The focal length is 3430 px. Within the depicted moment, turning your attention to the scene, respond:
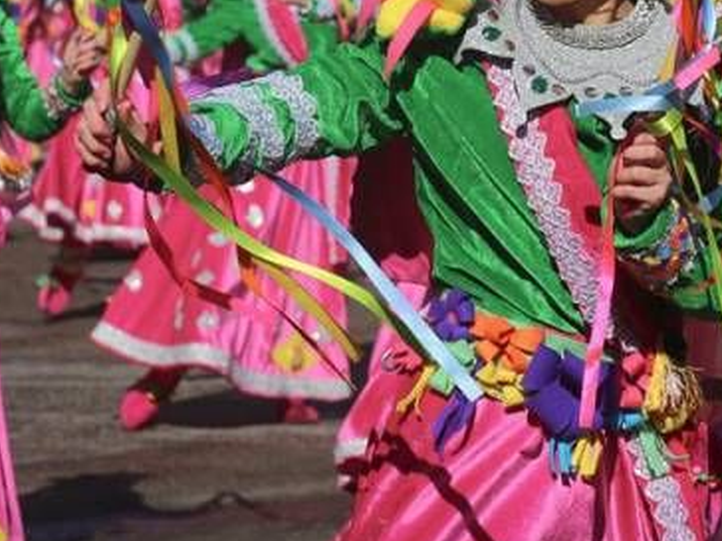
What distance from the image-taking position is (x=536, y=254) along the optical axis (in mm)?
5926

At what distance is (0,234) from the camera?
9371 millimetres

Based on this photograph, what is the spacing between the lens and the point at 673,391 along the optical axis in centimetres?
596

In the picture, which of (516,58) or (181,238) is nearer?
(516,58)

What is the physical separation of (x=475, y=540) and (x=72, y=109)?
10.1ft

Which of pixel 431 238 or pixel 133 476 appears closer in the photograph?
pixel 431 238

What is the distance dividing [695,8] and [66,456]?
6405mm

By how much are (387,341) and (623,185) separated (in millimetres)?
3579

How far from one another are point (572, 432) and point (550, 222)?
365 mm

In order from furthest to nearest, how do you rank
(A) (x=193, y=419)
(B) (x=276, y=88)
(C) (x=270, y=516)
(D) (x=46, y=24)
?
(D) (x=46, y=24)
(A) (x=193, y=419)
(C) (x=270, y=516)
(B) (x=276, y=88)

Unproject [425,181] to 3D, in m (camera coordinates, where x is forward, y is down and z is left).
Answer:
(6.08, -0.16, -0.11)

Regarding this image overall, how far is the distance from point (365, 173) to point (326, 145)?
0.36 m

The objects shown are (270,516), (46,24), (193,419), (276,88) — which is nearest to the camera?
(276,88)

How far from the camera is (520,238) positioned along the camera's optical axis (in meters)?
5.93

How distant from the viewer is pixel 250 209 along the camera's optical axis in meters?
13.3

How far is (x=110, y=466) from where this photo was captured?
11877 mm

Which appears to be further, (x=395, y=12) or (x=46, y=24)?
(x=46, y=24)

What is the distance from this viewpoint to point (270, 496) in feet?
36.4

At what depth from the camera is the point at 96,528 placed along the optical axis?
419 inches

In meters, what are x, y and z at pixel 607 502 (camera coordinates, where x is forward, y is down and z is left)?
(5.87, 0.40, -0.42)

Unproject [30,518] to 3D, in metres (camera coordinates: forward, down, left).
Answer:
(10.84, 0.78, 1.04)

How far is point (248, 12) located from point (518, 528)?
805cm

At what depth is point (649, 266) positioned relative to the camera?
19.2ft
